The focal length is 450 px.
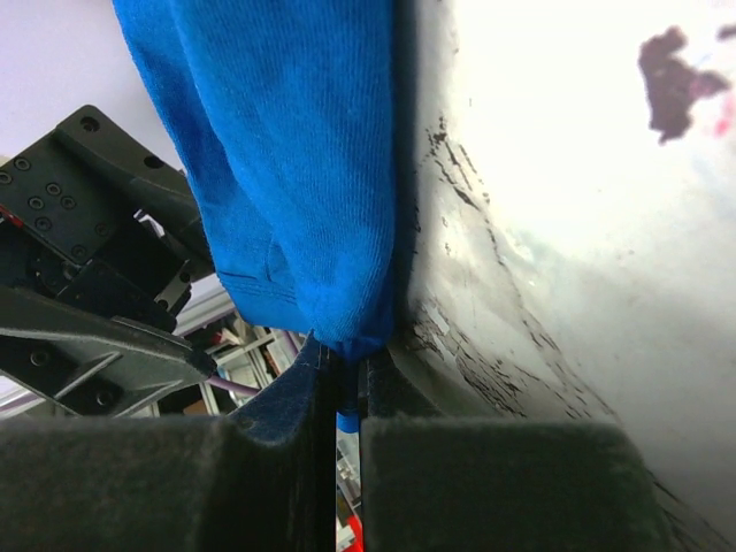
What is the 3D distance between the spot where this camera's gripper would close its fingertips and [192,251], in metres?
0.12

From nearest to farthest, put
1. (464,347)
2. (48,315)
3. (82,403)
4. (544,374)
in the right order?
1. (544,374)
2. (464,347)
3. (48,315)
4. (82,403)

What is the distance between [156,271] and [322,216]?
183 millimetres

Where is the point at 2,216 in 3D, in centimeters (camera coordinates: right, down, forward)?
(-16.0, -2.7, 19.3)

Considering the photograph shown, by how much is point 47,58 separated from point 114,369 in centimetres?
56.2

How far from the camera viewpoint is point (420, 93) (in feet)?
0.21

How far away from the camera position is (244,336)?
2665mm

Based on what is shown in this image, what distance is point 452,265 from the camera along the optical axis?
7.8 centimetres

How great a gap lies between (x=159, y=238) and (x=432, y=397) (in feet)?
0.60

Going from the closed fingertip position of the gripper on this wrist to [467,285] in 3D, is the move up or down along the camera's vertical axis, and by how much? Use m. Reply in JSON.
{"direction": "up", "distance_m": 0.018}

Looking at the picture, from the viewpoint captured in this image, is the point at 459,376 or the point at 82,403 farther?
the point at 82,403

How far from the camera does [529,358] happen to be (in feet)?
0.23

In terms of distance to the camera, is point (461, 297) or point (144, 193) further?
point (144, 193)

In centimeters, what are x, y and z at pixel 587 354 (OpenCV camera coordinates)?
(2.7, 1.0, 5.7)

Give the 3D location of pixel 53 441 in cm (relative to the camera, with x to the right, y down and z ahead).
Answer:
(-2.3, 1.2, 3.2)

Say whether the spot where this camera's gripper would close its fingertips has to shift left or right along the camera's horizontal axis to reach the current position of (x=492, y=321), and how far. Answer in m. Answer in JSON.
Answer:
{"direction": "right", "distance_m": 0.026}

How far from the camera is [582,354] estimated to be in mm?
58

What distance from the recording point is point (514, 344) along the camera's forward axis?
0.07 m

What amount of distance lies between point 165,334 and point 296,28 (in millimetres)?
131

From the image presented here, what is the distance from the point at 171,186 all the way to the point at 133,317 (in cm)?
6.6

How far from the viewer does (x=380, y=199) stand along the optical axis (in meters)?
0.08

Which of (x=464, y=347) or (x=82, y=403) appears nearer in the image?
(x=464, y=347)

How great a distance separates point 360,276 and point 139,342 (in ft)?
0.35

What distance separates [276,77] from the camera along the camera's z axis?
0.07m

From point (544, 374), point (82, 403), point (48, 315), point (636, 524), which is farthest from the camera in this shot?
point (82, 403)

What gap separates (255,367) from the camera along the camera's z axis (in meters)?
2.84

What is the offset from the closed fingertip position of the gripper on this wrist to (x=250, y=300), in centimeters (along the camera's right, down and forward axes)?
(-3.5, -1.2, 0.1)
